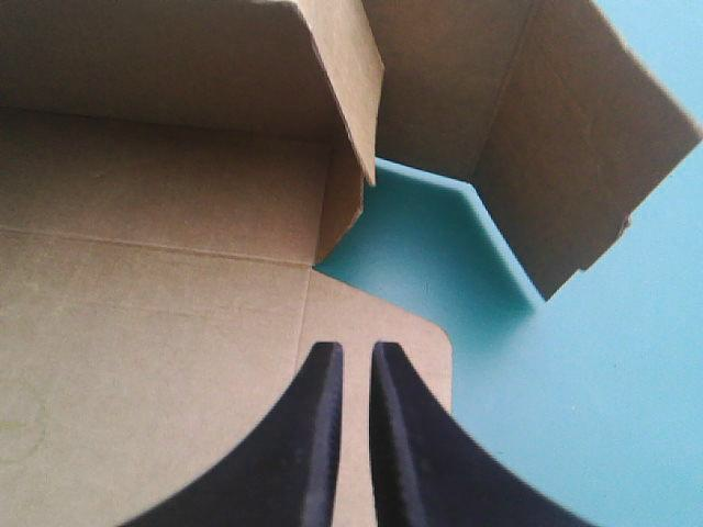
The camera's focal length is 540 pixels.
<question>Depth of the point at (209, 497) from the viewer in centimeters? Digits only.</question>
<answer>6.4</answer>
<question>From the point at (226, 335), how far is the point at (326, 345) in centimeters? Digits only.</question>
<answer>23.6</answer>
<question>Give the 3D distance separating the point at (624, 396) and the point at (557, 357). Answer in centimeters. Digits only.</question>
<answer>4.4</answer>
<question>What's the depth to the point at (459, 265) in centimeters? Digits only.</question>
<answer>37.3</answer>
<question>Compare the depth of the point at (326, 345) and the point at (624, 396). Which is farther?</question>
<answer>point at (624, 396)</answer>
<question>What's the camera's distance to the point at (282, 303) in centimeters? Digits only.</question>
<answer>35.0</answer>
